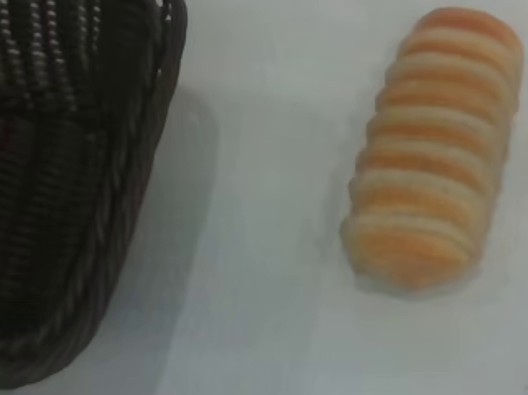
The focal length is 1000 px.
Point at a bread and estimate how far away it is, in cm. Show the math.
Position in the image: (423, 190)
Endpoints: (367, 129), (502, 165)
Size in the image = sqrt((502 - 367)^2 + (165 - 129)^2) = 140 px
Real size: about 6.3 cm
Depth = focal length * real size / size in the image = 1000 * 6.3 / 140 = 45.0 cm
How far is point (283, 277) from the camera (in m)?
0.46
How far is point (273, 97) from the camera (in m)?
0.51
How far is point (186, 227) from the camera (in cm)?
47.8
